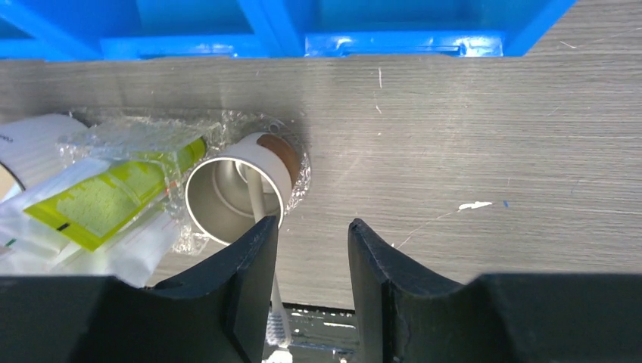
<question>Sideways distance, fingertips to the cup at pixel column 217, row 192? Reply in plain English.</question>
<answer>Approximately 8.4 cm to the left.</answer>
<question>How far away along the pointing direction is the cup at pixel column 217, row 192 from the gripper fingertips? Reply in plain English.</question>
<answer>Approximately 9.9 cm.</answer>
